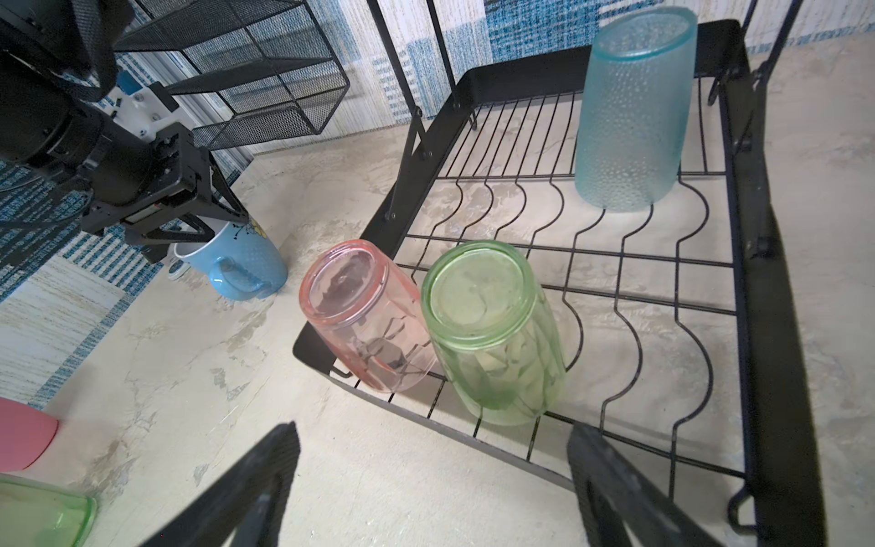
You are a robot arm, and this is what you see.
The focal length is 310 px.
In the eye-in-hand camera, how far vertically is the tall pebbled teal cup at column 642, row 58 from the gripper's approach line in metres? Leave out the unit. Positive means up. 0.113
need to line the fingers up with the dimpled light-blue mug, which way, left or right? left
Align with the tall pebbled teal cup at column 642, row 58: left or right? right
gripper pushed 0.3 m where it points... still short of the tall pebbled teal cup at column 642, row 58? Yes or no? no
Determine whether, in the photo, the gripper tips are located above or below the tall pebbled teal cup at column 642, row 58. below
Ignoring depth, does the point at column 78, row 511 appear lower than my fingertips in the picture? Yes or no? yes
